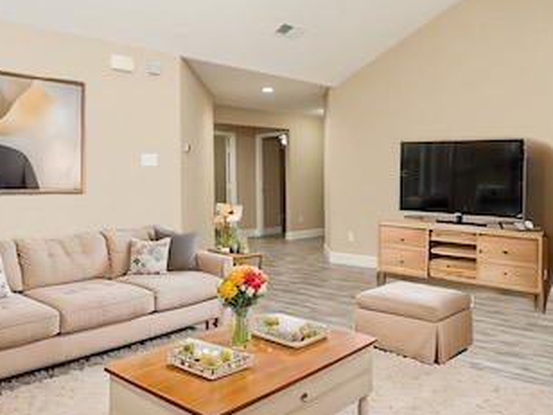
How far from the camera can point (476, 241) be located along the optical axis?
5354mm

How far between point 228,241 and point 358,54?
3.00 metres

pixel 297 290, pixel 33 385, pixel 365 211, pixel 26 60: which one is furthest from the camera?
pixel 365 211

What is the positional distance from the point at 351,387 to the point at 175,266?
2.27 meters

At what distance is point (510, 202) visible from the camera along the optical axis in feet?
17.3

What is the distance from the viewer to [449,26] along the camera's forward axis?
6125 millimetres

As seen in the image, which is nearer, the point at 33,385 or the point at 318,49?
the point at 33,385

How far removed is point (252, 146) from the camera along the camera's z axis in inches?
420

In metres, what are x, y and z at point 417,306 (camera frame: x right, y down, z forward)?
(0.97, 0.67, 3.52)

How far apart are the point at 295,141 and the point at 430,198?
15.2 ft

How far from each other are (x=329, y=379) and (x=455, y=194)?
12.6 ft

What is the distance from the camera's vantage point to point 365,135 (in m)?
7.05

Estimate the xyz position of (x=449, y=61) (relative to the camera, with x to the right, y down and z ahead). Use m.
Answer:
(2.13, -1.79, 6.14)

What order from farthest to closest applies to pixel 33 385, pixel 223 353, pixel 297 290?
pixel 297 290 > pixel 33 385 > pixel 223 353

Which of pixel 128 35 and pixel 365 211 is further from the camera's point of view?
pixel 365 211

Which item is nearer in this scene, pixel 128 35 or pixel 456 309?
pixel 456 309

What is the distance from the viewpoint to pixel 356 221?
7193mm

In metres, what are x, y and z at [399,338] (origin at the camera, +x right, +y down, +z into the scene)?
(0.86, 0.90, 3.60)

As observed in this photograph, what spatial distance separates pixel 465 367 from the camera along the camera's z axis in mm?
3413

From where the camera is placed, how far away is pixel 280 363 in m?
2.39

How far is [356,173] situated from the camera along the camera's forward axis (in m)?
7.16

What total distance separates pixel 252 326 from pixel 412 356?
1.25 m

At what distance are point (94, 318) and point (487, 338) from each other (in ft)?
9.53
